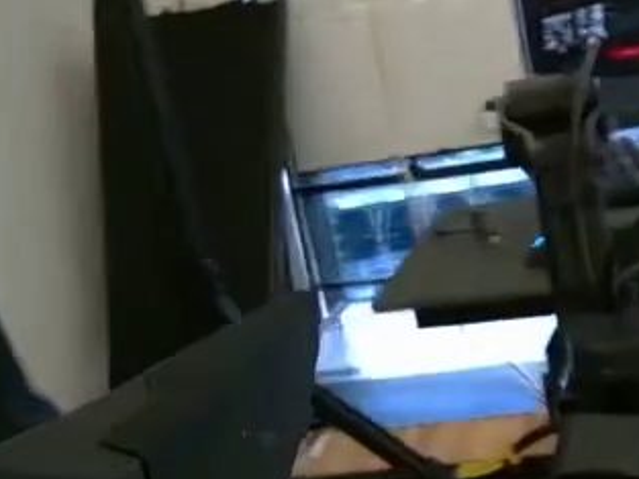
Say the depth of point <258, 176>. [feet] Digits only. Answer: 9.6
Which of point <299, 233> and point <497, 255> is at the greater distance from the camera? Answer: point <299, 233>
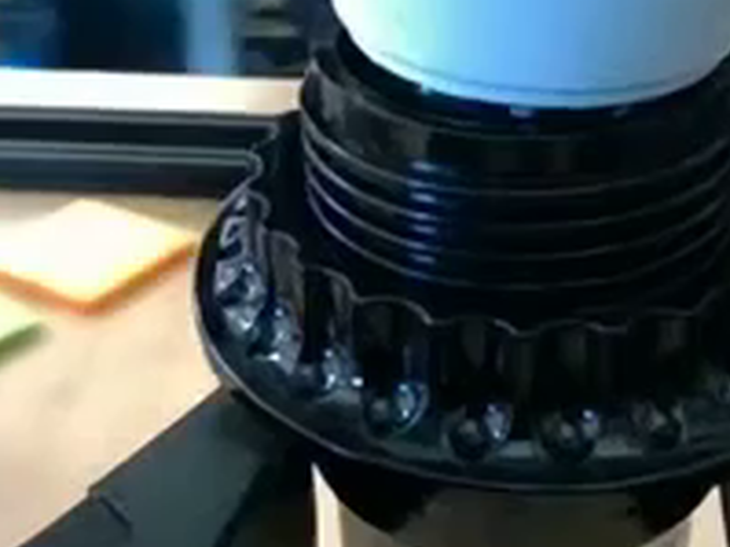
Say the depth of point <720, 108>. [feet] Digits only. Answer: 0.3
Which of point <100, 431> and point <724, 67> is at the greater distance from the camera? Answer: point <100, 431>
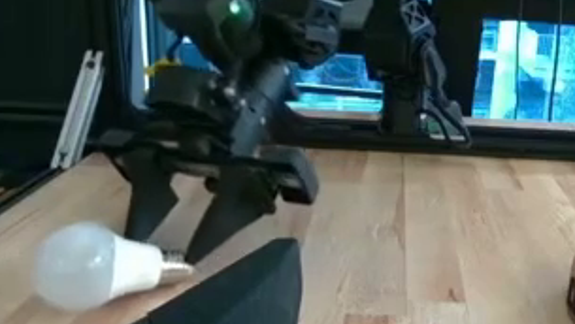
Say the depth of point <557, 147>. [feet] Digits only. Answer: 2.4
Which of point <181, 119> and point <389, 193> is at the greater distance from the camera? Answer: point <389, 193>
